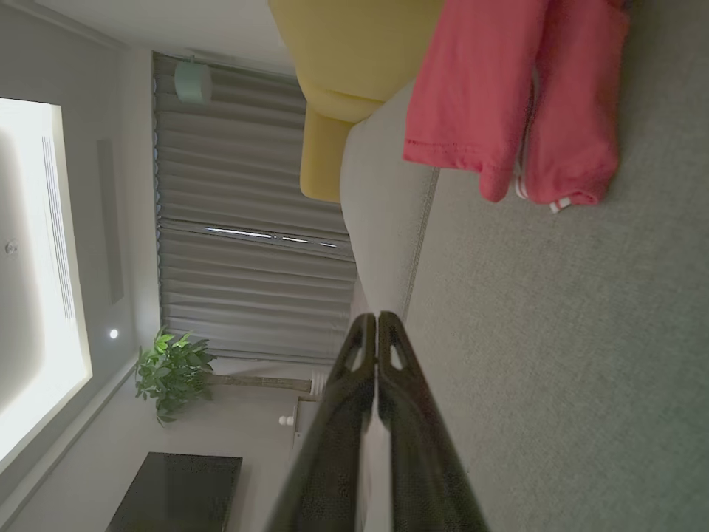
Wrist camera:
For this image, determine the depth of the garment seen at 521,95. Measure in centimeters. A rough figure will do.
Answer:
16 centimeters
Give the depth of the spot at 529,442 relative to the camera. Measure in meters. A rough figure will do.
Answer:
0.17 meters
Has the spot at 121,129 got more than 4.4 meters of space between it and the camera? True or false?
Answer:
false
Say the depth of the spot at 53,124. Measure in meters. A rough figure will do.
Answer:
2.56 meters
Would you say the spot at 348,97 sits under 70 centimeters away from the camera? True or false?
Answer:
false
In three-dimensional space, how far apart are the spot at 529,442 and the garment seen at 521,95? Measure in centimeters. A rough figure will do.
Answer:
16 centimeters
